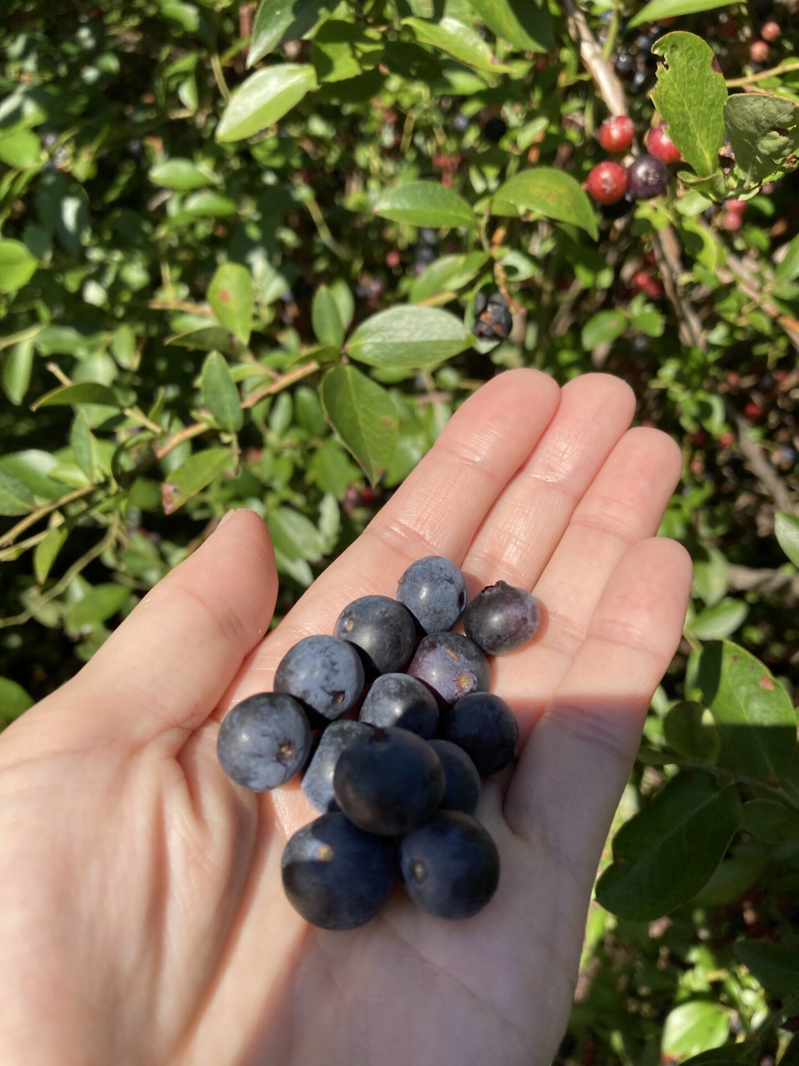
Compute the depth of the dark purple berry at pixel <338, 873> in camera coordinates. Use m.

0.145 metres

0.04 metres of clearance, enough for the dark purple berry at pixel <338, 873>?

yes

